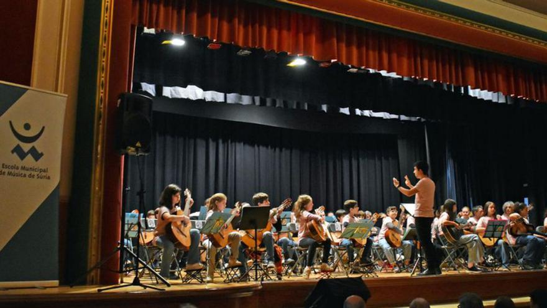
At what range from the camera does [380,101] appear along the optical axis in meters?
11.7

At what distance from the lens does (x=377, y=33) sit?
27.5ft

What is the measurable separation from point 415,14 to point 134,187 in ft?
25.7

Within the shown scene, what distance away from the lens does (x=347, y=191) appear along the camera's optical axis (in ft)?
53.5

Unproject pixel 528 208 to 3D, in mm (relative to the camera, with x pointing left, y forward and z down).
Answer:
(-5363, 11008, 1139)

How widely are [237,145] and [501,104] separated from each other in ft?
23.2

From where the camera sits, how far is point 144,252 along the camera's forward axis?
967 cm

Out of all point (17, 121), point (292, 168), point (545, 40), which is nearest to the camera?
point (17, 121)

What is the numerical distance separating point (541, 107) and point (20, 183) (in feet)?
36.4

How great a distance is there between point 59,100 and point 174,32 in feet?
7.11

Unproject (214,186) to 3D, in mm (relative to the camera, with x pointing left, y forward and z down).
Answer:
(1606, 14281, 884)

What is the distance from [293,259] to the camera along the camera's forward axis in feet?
33.7

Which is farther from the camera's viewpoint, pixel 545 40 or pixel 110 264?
pixel 545 40

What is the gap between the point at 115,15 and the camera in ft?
20.4

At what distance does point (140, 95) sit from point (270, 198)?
9.52 m

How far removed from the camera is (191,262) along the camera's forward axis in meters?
7.29

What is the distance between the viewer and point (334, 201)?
16.2m

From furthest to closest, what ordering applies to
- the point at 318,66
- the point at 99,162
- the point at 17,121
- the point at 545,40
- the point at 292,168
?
the point at 292,168, the point at 318,66, the point at 545,40, the point at 99,162, the point at 17,121

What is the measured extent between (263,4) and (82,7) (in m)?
2.49

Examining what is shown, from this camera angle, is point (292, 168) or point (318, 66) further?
point (292, 168)

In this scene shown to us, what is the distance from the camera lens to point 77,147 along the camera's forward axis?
19.0 ft

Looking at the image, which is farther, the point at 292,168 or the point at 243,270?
the point at 292,168

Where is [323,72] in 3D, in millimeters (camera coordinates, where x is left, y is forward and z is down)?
(-1110, 11594, -1807)
